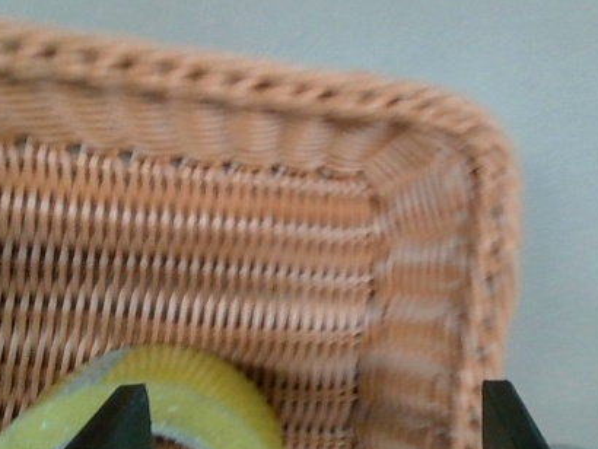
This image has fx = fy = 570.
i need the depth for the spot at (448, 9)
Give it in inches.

9.9 inches

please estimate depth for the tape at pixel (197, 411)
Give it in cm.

20.5 centimeters

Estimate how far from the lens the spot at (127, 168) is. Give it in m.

0.239 meters

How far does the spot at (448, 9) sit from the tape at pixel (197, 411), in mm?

201 millimeters

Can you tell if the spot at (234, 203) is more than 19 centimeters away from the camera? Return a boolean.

True

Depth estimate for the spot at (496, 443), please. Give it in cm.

13.4 centimeters

